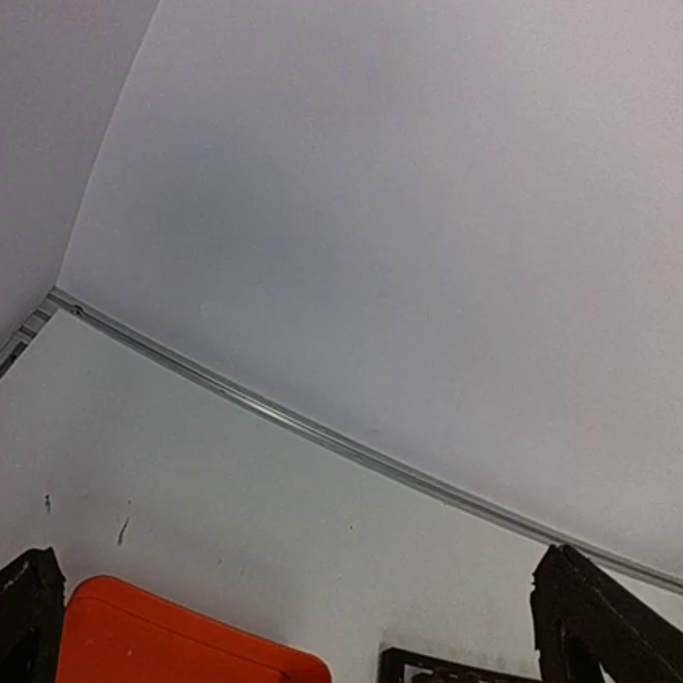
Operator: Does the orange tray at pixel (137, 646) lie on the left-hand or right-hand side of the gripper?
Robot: left
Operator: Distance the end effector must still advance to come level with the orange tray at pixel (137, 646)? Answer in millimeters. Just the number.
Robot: 131
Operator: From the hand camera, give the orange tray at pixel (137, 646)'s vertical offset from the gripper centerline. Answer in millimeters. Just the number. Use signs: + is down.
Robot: +268
